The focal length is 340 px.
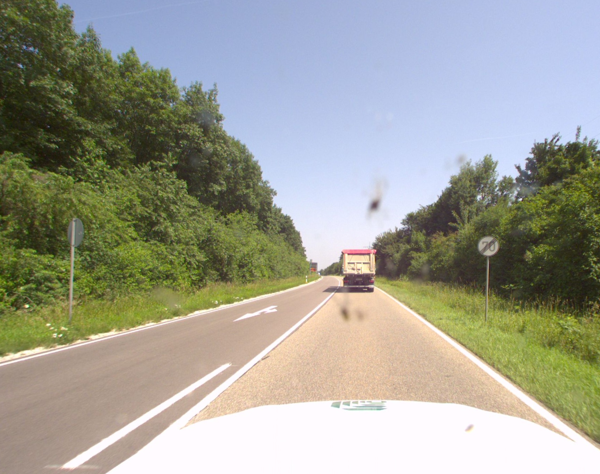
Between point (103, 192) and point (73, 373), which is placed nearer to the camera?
point (73, 373)

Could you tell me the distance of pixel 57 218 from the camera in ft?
52.2

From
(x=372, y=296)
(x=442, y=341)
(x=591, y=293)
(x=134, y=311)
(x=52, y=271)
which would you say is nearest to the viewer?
(x=442, y=341)

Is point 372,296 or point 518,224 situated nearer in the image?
point 518,224

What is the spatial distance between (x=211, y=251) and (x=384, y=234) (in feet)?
144

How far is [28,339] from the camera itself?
8.17m

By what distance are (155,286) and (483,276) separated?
18.7 m

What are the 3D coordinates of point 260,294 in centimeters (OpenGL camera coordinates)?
(-251, -397, -2414)

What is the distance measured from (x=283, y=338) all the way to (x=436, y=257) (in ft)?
83.6

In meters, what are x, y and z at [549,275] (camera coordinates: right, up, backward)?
(8.70, -1.27, -10.63)

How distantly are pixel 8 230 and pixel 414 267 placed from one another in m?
35.6

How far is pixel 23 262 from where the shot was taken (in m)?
13.1

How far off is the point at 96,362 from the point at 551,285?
1332 cm

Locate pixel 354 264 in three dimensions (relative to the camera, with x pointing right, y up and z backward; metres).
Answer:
(4.30, -2.08, -25.54)

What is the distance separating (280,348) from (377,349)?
77.0 inches

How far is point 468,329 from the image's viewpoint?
25.9ft

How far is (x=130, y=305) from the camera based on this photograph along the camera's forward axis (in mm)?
13545

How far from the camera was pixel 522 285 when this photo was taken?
12276 millimetres

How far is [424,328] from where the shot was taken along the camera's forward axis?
874 cm

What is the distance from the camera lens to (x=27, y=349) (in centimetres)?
770

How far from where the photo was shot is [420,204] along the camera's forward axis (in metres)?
52.8

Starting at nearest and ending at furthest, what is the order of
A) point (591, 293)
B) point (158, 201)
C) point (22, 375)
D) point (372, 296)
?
point (22, 375), point (591, 293), point (372, 296), point (158, 201)

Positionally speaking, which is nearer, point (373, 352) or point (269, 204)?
point (373, 352)
